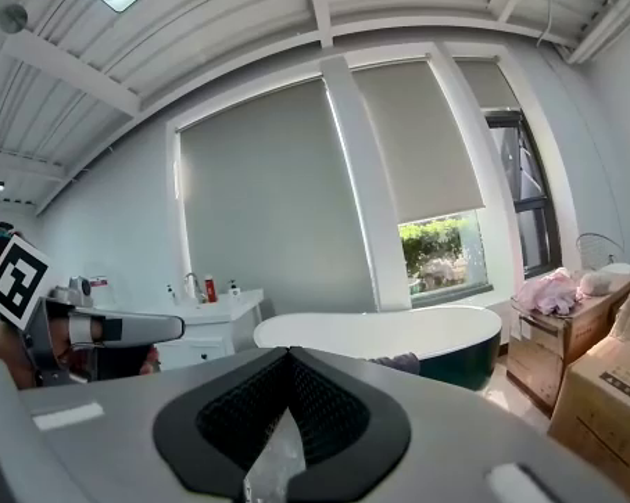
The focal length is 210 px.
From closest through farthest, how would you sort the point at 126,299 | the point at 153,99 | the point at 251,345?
the point at 251,345
the point at 153,99
the point at 126,299

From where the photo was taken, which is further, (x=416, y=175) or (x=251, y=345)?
(x=416, y=175)

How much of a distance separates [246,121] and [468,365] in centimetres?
228.8

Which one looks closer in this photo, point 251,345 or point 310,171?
point 251,345

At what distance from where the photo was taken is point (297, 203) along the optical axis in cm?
159.7

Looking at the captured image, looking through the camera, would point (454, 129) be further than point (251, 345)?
Yes

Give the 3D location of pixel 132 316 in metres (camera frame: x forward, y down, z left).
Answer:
(0.135, 0.058, 0.154)

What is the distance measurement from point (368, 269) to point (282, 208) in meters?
0.81

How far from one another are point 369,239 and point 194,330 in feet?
3.99

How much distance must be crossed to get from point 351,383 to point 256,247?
5.397 ft

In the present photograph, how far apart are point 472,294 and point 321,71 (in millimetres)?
2239

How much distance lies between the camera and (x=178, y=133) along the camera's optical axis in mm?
1727

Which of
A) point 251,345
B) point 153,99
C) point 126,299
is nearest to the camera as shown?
point 251,345

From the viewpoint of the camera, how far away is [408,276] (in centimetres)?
168.5

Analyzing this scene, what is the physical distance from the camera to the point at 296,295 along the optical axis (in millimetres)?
1600

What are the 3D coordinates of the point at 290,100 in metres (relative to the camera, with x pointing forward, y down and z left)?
(1.596, -1.345, 0.189)

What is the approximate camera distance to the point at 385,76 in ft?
4.81

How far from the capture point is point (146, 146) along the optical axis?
163.0 cm

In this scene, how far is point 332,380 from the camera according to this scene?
72 millimetres

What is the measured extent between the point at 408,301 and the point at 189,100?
101.78 inches

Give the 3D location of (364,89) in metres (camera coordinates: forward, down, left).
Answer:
(1.493, -1.368, -0.448)

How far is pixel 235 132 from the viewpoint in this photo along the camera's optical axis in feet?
5.45

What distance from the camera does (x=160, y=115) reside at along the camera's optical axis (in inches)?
62.71
